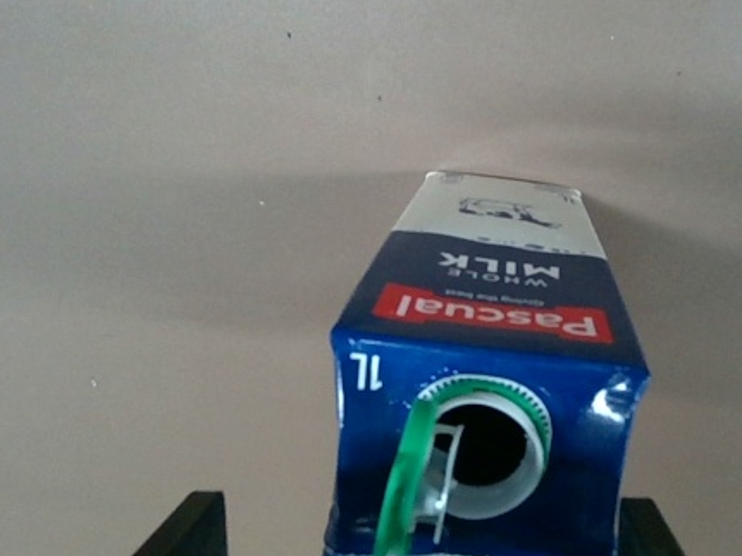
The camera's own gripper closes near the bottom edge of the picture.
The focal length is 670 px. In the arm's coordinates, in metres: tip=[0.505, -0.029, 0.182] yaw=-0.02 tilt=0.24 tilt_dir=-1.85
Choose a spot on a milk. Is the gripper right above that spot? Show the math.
Milk: at (486, 412)
Going straight down, the gripper lands at: (423, 533)
Error right in the picture ≈ 0.016 m
Error up in the picture ≈ 0.036 m
Picture right, in the arm's axes = (cos(yaw), sin(yaw)) = (cos(-0.02), sin(-0.02)) = (1.000, -0.020)
Picture up, in the arm's axes = (-sin(yaw), cos(yaw)) = (0.020, 1.000)
Move = error right × picture right + error up × picture up = 0.016 × (1.000, -0.020) + 0.036 × (0.020, 1.000) = (0.017, 0.036) m
New position = tip + move = (0.505, -0.029) + (0.017, 0.036) = (0.522, 0.007) m
Length of the move = √(0.017² + 0.036²) = 0.040 m
Lined up (within 0.02 m)? 0.040 ≥ 0.02, so no
